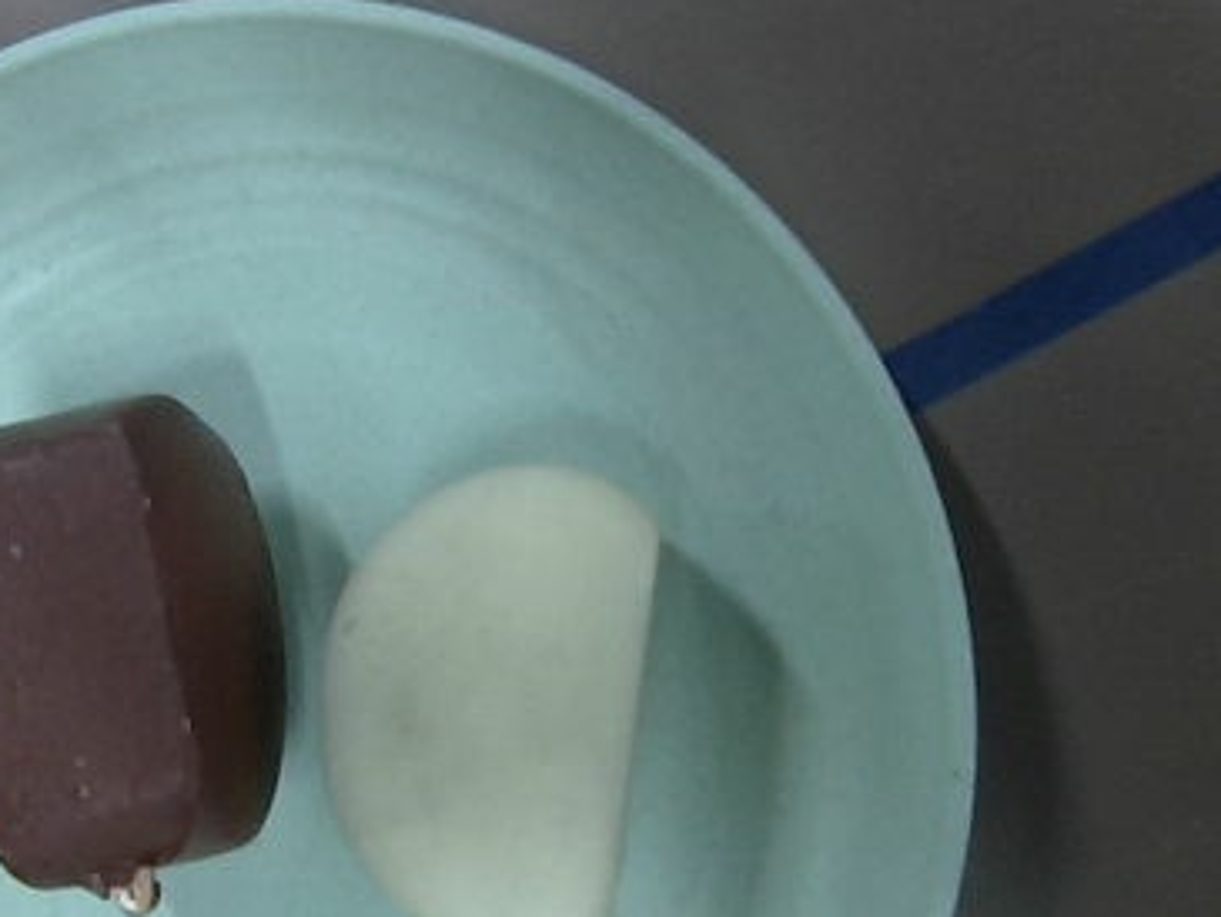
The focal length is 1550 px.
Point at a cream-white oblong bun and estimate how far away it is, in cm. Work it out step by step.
Pixel: (486, 640)
Opposite edges: (324, 692), (633, 730)
Size in pixels = sqrt((633 - 324)**2 + (730 - 692)**2) = 311 px
Real size ~ 4.0 cm
Distance = focal length * real size / size in pixels = 1550 * 4.0 / 311 = 19.9 cm
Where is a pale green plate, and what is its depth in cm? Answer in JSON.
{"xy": [389, 239], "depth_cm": 23.3}
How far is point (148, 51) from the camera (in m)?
0.224
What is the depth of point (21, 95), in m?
0.227
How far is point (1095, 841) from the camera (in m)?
0.217
